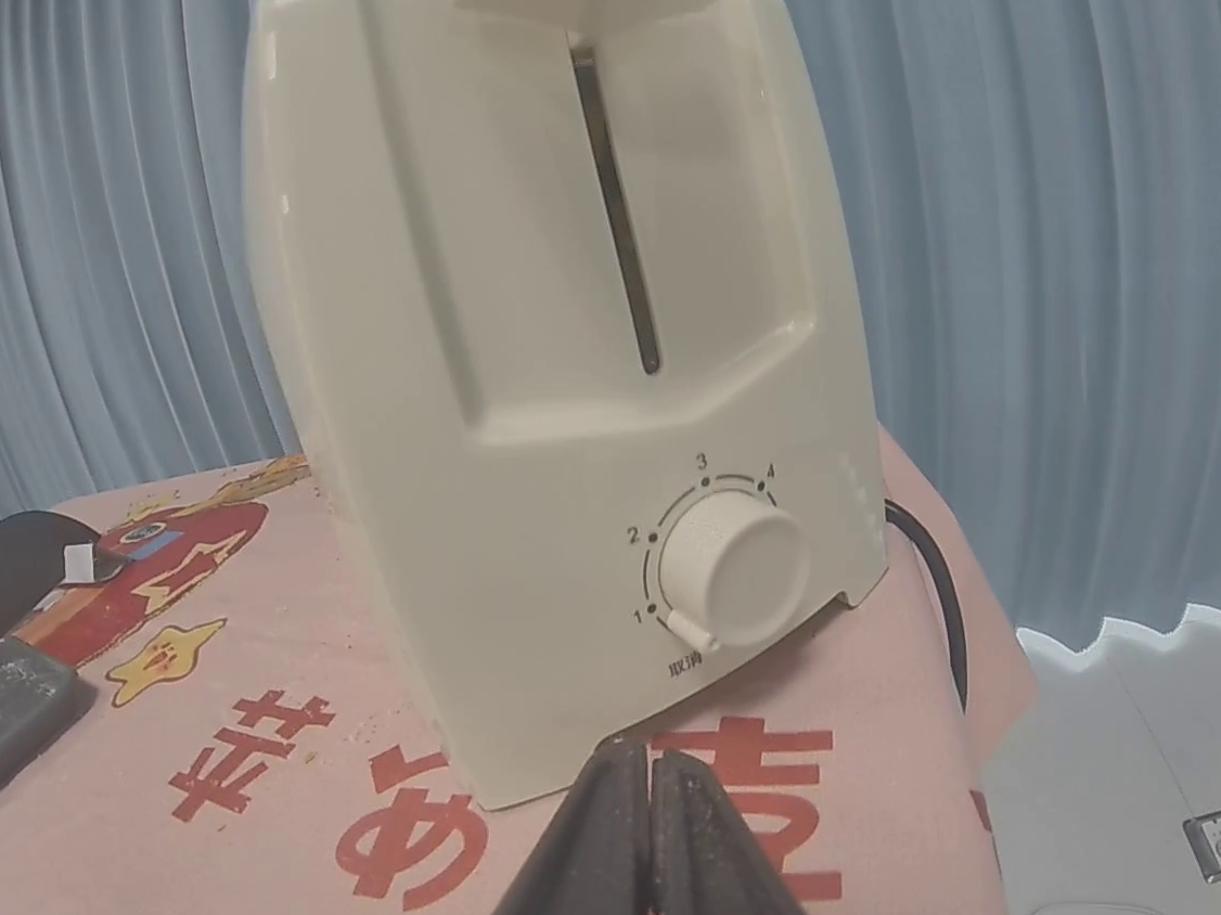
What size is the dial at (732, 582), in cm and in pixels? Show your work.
Real span: about 3.0 cm
Edges: (732, 489), (732, 648)
Apparent span = 648 - 489 = 159 px
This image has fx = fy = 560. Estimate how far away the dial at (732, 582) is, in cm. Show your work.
Depth = focal length * real span / apparent span = 560 * 3.0 / 159 = 10.6 cm
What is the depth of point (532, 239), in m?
0.088
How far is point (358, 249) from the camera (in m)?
0.074
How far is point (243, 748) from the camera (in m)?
0.133
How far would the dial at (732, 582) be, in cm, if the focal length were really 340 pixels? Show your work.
Depth = focal length * real span / apparent span = 340 * 3.0 / 159 = 6.4 cm
